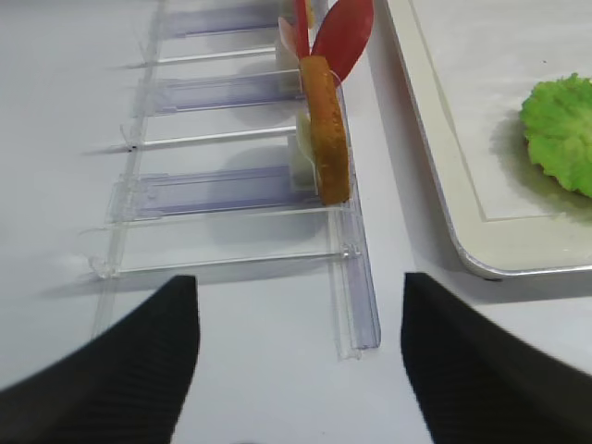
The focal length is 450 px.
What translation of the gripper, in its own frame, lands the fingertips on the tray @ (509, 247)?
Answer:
142 millimetres right / 70 millimetres down / 168 millimetres forward.
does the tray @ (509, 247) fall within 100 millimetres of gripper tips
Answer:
No.
